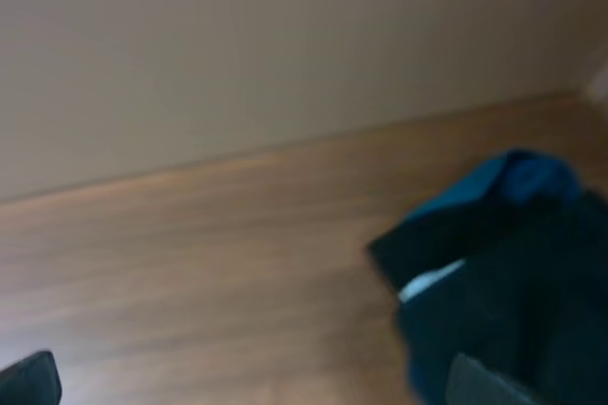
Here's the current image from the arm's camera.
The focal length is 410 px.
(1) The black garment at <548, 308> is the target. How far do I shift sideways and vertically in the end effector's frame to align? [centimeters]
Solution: right: 22.9, down: 12.6
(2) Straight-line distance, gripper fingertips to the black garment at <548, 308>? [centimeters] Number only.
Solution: 32.7
